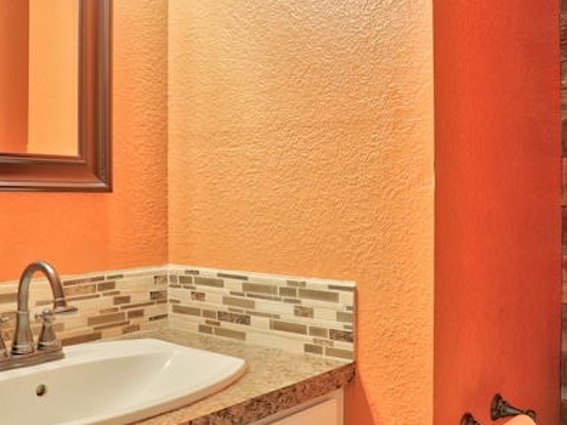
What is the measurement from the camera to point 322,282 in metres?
1.24

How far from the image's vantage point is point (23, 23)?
51.0 inches

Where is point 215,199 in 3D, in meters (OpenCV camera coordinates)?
(-0.16, -0.03, 1.44)

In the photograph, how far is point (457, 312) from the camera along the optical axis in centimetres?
115

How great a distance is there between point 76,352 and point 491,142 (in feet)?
3.10

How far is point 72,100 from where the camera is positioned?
53.9 inches

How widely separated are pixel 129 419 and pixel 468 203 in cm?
73

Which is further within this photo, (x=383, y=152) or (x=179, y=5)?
(x=179, y=5)

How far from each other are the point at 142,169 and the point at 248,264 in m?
0.37

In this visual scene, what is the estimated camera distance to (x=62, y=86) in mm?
1352

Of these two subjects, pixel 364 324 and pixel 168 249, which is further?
pixel 168 249

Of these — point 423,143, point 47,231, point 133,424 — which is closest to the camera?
point 133,424

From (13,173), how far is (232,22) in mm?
572

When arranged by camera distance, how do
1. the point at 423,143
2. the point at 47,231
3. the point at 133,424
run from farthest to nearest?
the point at 47,231 → the point at 423,143 → the point at 133,424

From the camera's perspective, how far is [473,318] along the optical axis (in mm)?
1206

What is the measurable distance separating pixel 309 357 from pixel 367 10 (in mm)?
692

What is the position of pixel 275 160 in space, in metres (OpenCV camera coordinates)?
(-0.02, -0.11, 1.31)

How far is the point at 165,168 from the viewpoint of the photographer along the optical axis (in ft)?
5.07

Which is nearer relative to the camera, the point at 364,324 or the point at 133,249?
the point at 364,324

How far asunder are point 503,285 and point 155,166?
2.85 ft

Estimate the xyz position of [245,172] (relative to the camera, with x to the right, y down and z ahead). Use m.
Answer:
(-0.08, -0.09, 1.37)

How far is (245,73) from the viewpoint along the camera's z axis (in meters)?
1.37

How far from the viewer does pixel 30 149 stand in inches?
50.9
